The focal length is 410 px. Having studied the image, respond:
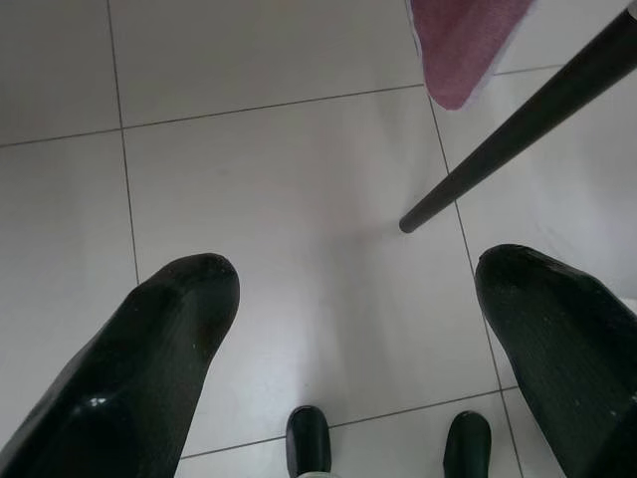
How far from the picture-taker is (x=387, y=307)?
0.702 metres

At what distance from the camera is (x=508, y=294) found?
8.8 centimetres

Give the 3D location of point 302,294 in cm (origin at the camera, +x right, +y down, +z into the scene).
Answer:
(-3.5, 9.7, 69.7)

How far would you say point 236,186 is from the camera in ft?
2.411

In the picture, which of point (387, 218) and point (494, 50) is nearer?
point (494, 50)

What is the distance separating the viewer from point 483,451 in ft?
2.120

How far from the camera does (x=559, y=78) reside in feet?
0.932

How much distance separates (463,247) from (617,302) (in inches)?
27.36

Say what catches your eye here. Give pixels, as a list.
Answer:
- floor [279,169]

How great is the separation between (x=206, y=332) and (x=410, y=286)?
2.144 feet

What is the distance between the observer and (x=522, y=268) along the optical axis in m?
0.085

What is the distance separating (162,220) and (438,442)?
59.9 cm

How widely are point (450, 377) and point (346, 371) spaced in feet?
0.580

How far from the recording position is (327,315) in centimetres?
69.3

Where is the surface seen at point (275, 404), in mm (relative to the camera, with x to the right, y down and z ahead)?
(-77, 273, 662)

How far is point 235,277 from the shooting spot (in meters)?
0.101

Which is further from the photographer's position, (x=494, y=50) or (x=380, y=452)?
(x=380, y=452)
